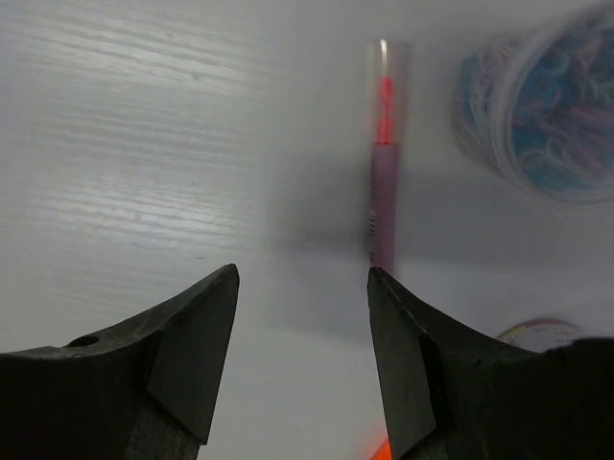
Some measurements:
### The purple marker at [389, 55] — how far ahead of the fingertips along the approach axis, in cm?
6.7

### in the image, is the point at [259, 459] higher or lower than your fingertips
lower

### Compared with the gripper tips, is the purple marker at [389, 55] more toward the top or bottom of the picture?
top

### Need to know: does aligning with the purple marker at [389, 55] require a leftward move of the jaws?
no

